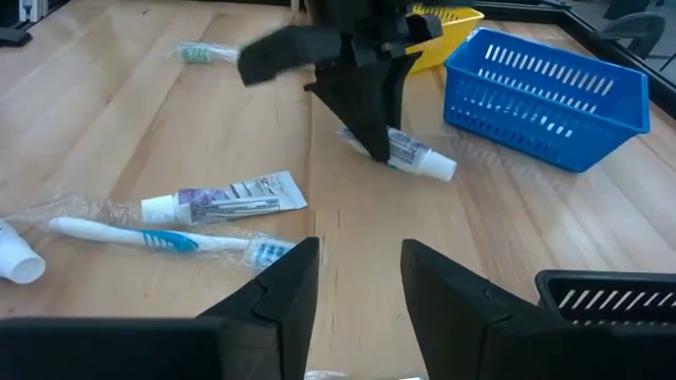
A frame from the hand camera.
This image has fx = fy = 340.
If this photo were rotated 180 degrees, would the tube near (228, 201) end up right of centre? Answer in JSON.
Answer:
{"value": "yes"}
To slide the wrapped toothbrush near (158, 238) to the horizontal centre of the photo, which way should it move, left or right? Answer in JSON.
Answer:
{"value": "right"}
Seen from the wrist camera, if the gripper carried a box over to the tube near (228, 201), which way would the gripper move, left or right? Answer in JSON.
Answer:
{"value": "left"}
